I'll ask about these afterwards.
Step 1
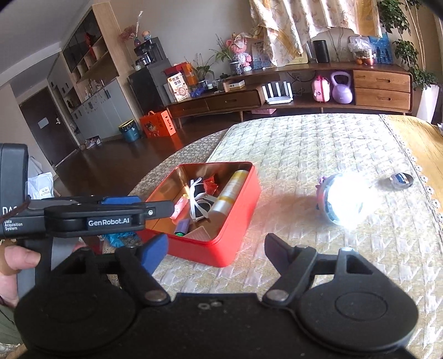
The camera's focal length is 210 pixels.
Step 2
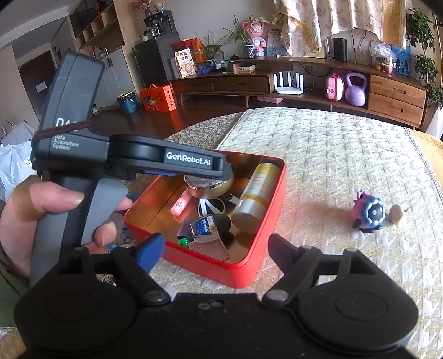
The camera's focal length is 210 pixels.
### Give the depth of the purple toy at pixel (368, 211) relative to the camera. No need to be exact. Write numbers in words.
twenty-one centimetres

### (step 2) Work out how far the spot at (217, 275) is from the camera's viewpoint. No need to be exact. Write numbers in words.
twenty-one centimetres

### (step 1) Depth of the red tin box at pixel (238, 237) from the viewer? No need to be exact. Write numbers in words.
thirty centimetres

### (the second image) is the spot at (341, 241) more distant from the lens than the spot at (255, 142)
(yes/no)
no

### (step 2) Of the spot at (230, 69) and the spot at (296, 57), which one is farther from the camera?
the spot at (230, 69)

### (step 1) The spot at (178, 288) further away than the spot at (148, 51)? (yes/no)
no

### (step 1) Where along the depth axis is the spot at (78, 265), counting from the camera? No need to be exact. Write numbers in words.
seven centimetres

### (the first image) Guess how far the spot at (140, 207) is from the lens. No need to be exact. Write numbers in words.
seventeen centimetres

